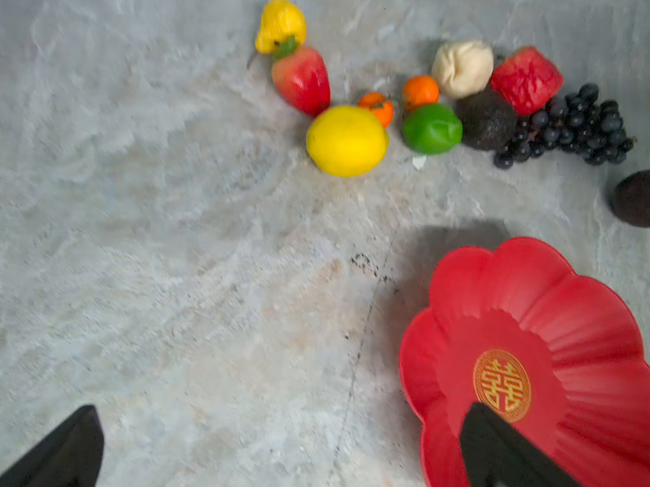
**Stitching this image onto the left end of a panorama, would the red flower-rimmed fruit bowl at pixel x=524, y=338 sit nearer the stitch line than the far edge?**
yes

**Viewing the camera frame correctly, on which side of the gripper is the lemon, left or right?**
right

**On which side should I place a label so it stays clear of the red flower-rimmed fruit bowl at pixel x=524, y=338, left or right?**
left

